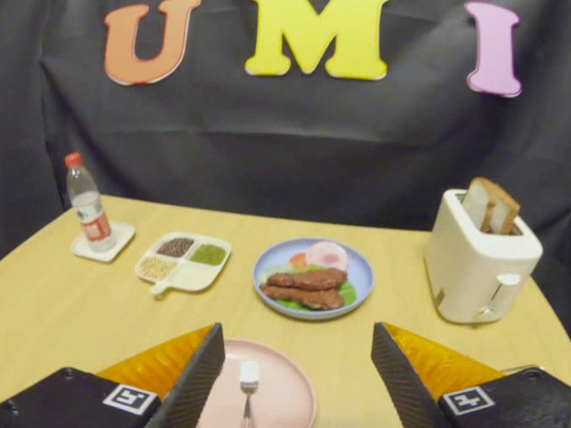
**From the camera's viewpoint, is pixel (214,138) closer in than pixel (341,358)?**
no

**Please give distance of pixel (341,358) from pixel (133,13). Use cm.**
approximately 104.4 centimeters

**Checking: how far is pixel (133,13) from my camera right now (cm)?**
approximately 57.2 centimeters

